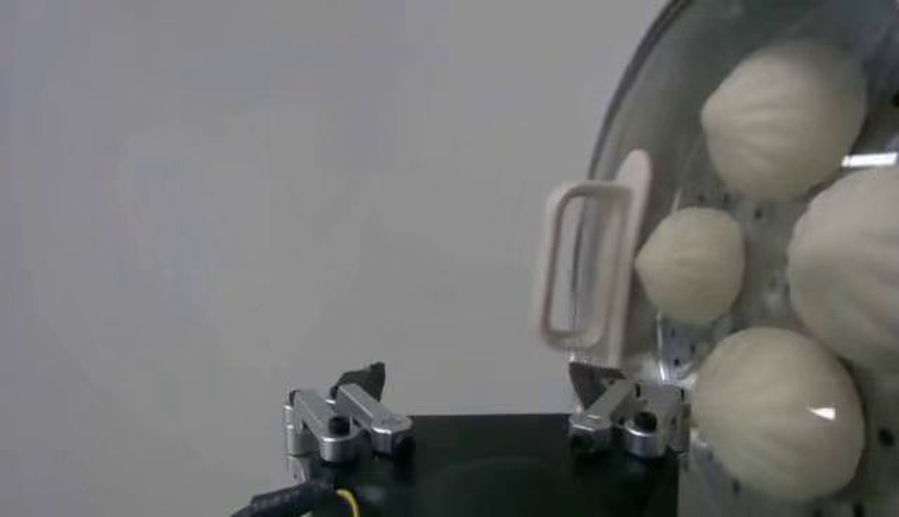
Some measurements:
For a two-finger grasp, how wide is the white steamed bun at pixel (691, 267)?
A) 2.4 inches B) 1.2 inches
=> A
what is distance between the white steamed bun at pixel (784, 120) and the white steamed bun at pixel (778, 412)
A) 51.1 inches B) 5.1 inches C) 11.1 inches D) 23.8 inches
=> B
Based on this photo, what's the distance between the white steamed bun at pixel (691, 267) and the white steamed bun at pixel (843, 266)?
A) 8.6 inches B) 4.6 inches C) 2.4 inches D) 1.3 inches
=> B
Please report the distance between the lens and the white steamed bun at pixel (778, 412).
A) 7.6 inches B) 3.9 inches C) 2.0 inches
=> A
